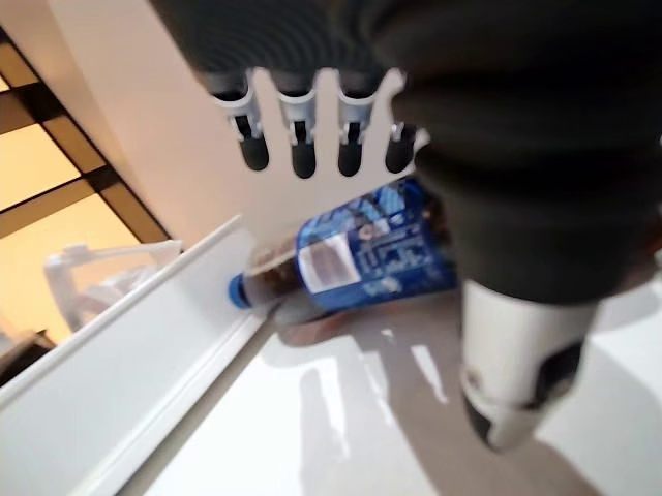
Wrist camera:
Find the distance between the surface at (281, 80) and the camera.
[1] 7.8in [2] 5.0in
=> 2
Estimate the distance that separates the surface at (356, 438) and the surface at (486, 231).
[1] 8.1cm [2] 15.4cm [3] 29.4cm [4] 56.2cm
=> 2
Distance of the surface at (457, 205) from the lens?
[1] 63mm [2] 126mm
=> 1
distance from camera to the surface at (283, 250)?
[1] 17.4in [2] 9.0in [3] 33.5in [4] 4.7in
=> 2
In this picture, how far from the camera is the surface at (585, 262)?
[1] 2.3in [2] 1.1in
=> 1
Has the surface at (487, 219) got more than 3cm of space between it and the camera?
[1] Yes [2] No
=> 1
